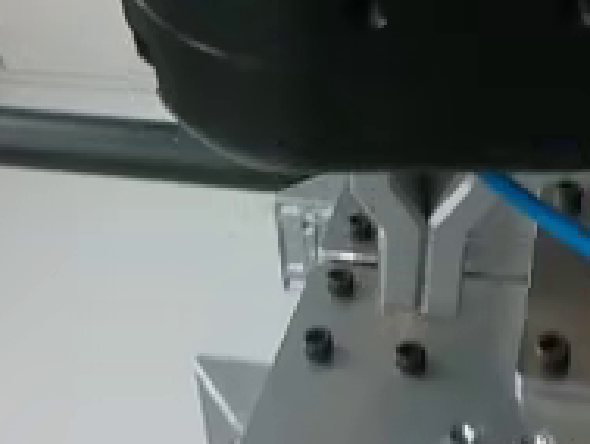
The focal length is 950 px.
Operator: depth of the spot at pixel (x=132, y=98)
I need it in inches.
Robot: 70.4
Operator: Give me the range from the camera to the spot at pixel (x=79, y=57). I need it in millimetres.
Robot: 1811
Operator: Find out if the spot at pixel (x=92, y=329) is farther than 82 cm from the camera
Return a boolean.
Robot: True
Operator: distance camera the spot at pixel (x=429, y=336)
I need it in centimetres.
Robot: 29.7
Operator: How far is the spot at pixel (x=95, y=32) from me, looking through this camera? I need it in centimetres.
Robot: 176.3
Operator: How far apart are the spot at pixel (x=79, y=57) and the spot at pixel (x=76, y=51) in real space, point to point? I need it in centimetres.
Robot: 1.4
